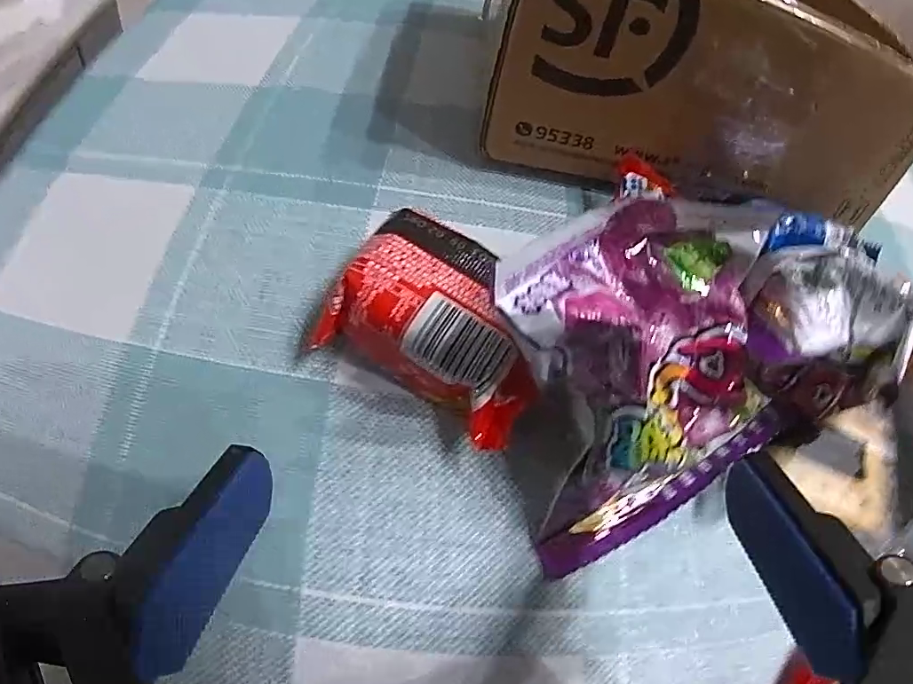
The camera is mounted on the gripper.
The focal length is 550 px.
the barcode at pixel (447,340) size along longest axis ... 3.4 cm
the barcode at pixel (447,340) compared to the SF cardboard box at pixel (654,31), nearer ... The barcode
the barcode at pixel (447,340) grasp width ... 2.3 cm
